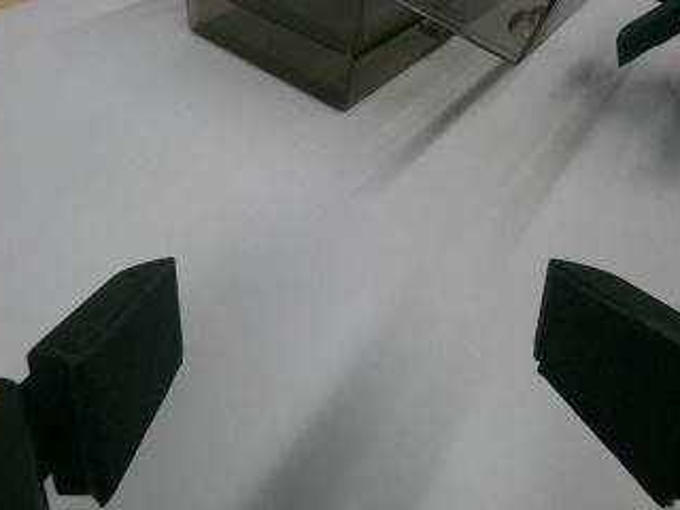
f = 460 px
Measured from the camera, the point at (445, 341) sits behind the point at (353, 423) by 2.6 centimeters.
The vector from the point at (547, 239) to the point at (215, 445) has a length of 18.1 centimeters.
Seen from the camera, the point at (75, 279) lies at a depth of 18.2 centimeters.
Of the point at (547, 239) and the point at (230, 351), the one nearer the lens is the point at (230, 351).
Between the point at (215, 445) and the point at (566, 60), the nearer to the camera turns out to be the point at (215, 445).
A straight line from the point at (75, 279) to the point at (566, 60) would be 36.4 centimeters long.
